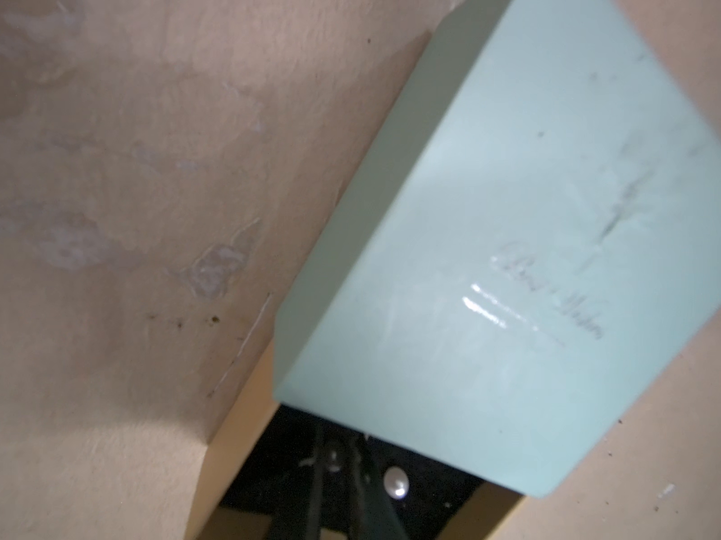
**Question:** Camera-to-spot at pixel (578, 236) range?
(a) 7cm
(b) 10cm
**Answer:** a

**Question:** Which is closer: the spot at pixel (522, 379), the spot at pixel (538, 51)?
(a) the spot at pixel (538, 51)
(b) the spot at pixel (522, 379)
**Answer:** a

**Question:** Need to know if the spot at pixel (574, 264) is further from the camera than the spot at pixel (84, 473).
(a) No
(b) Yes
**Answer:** a

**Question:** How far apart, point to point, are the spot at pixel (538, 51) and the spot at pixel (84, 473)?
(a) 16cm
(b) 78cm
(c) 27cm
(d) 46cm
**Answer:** a

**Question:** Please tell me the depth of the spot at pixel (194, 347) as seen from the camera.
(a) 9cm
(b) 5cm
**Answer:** a

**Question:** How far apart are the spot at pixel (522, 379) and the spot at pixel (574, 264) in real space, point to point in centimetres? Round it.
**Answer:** 3cm.

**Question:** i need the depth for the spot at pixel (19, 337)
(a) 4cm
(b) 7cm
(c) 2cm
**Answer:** b

